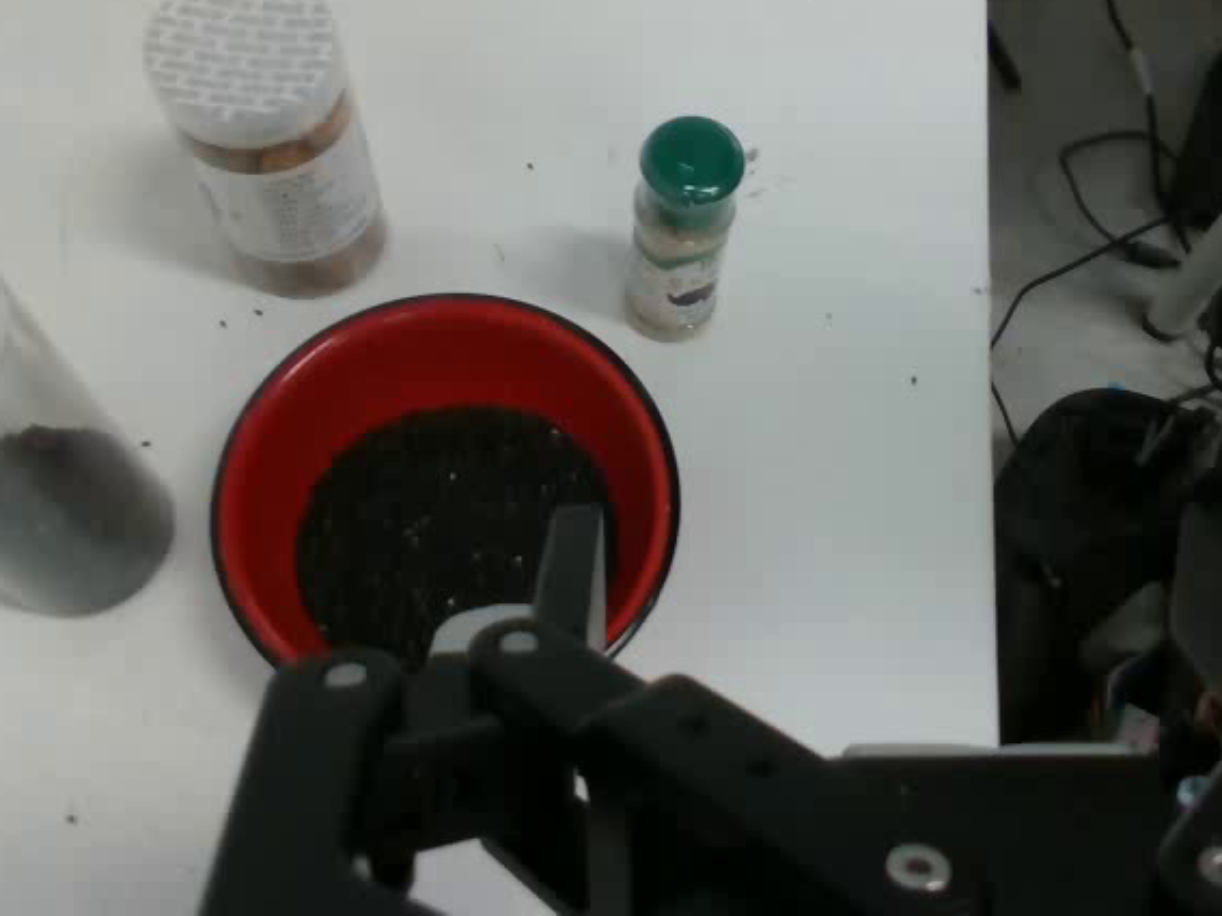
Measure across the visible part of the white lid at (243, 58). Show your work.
Physical span ≈ 6.1 cm
Opposite edges: (151, 84), (334, 33)
Apparent span = sqrt((334 - 151)^2 + (84 - 33)^2) = 190 px
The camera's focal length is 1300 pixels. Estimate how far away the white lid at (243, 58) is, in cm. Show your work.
Depth = focal length * physical span / apparent span = 1300 * 6.1 / 190 = 41.7 cm
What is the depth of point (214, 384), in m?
0.510
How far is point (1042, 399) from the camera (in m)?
1.149
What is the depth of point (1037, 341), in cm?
117.4
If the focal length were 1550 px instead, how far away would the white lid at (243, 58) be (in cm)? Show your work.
Depth = focal length * physical span / apparent span = 1550 * 6.1 / 190 = 49.8 cm
